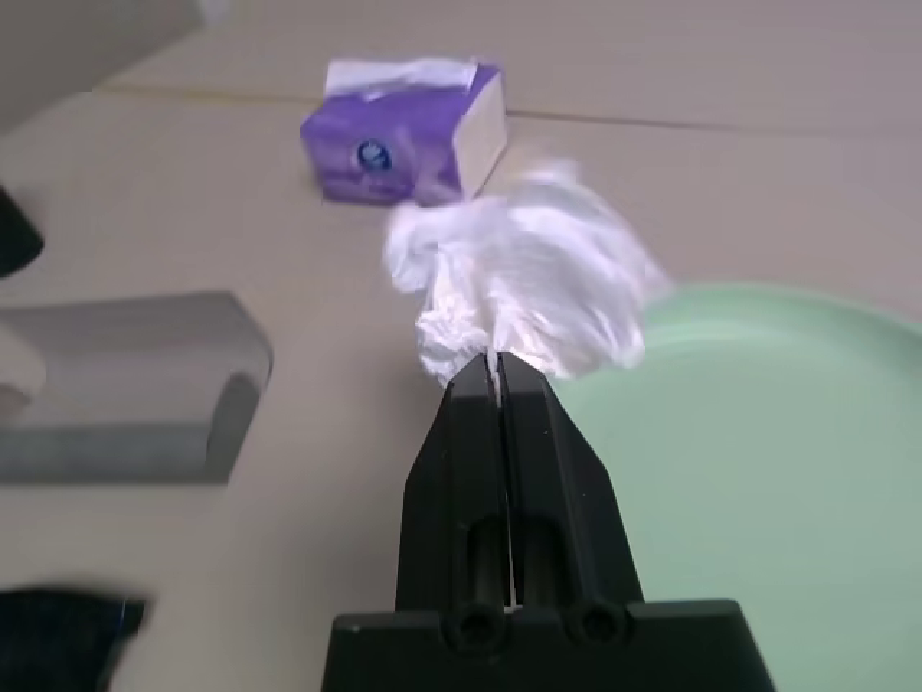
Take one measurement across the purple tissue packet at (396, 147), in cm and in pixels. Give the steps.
True size ~ 14.0 cm
Edge pixels: (315, 164), (504, 126)
Apparent size = sqrt((504 - 315)**2 + (164 - 126)**2) = 193 px
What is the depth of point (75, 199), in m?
0.519
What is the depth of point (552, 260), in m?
0.150
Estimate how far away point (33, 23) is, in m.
1.020
